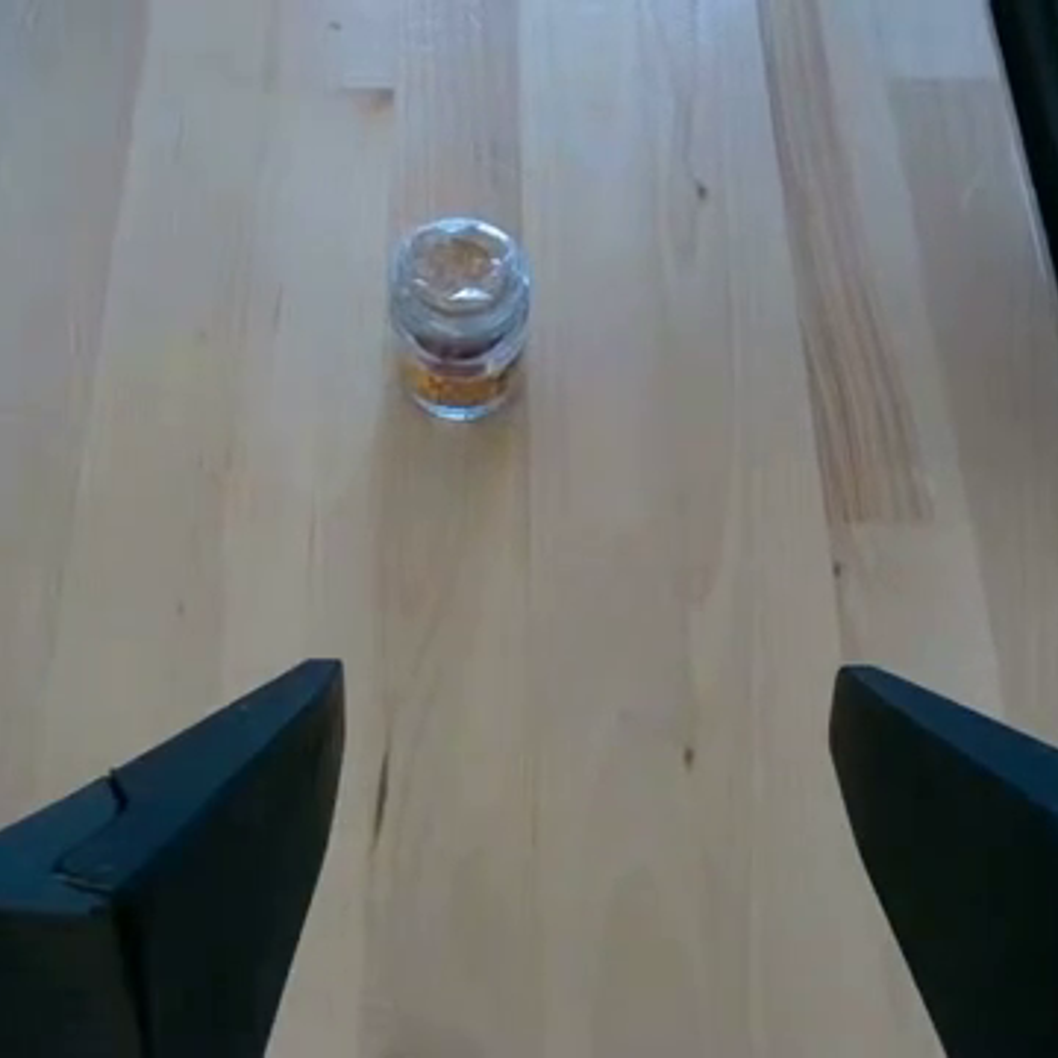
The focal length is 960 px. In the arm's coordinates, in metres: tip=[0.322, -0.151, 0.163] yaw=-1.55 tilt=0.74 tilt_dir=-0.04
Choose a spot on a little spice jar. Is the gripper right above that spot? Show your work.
Little spice jar: pixel (459, 263)
Where the gripper would land: (502, 837)
Offset right in the image ≈ -0.015 m
Offset up in the image ≈ 0.146 m
Image right, in the arm's axes = (cos(yaw), sin(yaw)) = (cos(-1.55), sin(-1.55)) = (0.021, -1.000)
Image up, in the arm's axes = (-sin(yaw), cos(yaw)) = (1.000, 0.021)
Move = offset right × image right + offset up × image up = -0.015 × (0.021, -1.000) + 0.146 × (1.000, 0.021) = (0.146, 0.018) m
Target = tip + move = (0.322, -0.151) + (0.146, 0.018) = (0.468, -0.133) m
Length of the move = √(0.146² + 0.018²) = 0.147 m
Lined up (within 0.02 m)? 0.147 ≥ 0.02, so no
